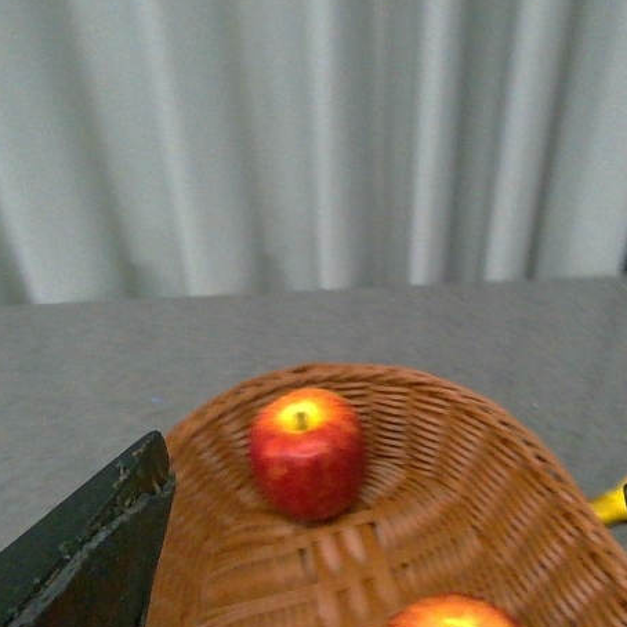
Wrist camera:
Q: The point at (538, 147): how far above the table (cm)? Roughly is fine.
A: It's 15 centimetres up.
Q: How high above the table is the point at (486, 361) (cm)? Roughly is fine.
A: It's 0 centimetres up.
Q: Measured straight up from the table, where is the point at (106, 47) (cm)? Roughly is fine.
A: It's 24 centimetres up.
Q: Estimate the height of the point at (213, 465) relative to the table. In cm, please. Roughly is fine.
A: Its height is 4 centimetres.
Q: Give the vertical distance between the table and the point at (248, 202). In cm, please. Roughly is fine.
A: Its height is 10 centimetres.
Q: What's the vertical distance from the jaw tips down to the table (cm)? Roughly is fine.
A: The tips are 22 centimetres up.
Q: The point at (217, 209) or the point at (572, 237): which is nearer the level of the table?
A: The point at (572, 237) is lower.
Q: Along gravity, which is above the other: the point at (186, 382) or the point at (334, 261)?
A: It's the point at (334, 261).
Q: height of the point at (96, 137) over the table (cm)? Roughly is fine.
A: It's 16 centimetres up.
